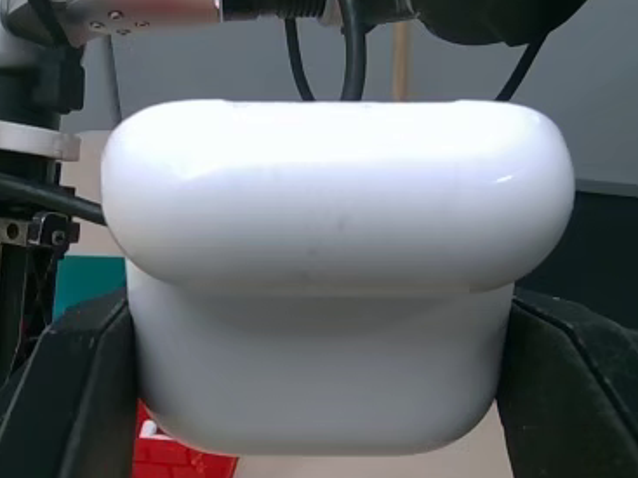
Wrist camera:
Please identify which of the spot at pixel (x=122, y=25) and the spot at pixel (x=480, y=332) is nearest the camera. spot at pixel (x=480, y=332)
The spot at pixel (x=385, y=421) to the spot at pixel (x=122, y=25), how far (centimetres)? Leave out the unit. 20.4
For this image, determine the depth of the spot at pixel (x=425, y=381). In centimetres, please. Leave out the unit. 8.6
What's the distance from my viewpoint to the spot at pixel (x=506, y=331) (centimetres)? Leave out the unit. 9.2
Quick check: how far is the spot at pixel (x=251, y=421) from the spot at pixel (x=506, y=331) (centimetres)? Leave out the unit. 3.5
How far does the spot at pixel (x=251, y=421) lie from the point of view of this shot (centimetres)? Leave out the unit. 8.7
